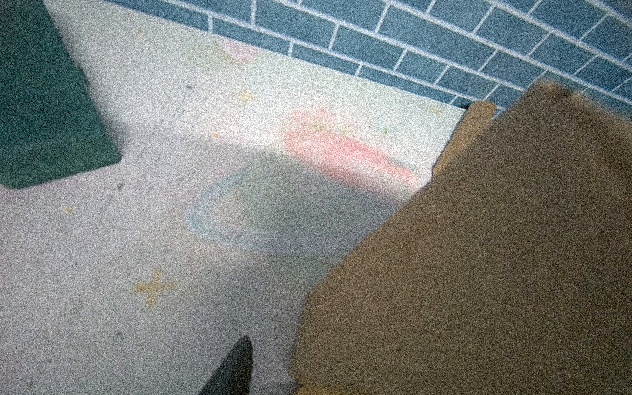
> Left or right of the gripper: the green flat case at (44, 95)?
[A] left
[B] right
[A] left
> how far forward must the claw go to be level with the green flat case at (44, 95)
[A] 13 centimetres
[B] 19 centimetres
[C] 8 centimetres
[A] 13 centimetres
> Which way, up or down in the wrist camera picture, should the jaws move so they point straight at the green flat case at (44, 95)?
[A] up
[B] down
[A] up
